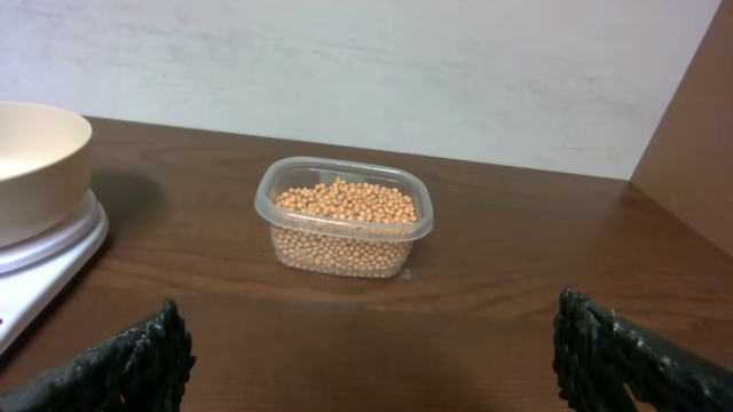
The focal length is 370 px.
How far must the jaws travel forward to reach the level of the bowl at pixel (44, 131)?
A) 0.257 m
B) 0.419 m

A) 0.257 m

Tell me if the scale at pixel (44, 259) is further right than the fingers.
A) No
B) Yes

A) No

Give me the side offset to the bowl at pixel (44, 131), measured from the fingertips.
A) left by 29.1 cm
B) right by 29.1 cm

A) left by 29.1 cm

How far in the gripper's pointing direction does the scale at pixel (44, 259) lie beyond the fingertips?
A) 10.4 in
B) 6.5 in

B) 6.5 in

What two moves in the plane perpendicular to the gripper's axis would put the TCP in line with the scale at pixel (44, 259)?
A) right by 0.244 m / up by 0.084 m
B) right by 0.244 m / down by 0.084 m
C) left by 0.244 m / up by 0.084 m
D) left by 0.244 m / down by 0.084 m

D) left by 0.244 m / down by 0.084 m

